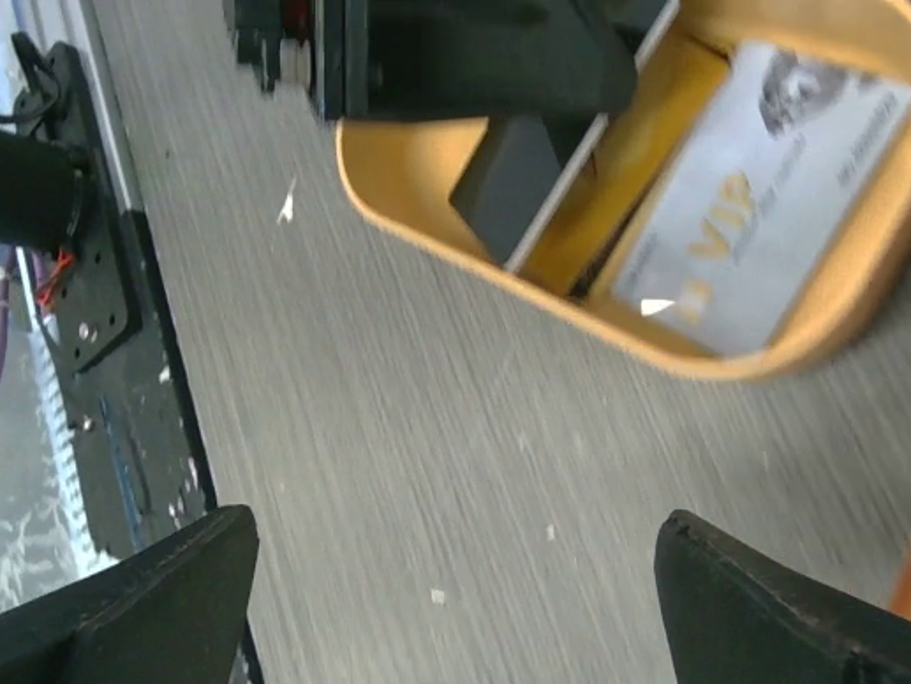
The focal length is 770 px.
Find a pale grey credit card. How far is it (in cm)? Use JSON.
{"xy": [802, 118], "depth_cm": 21.7}
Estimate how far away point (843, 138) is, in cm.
21.0
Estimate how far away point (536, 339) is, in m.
0.276
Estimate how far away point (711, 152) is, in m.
0.232
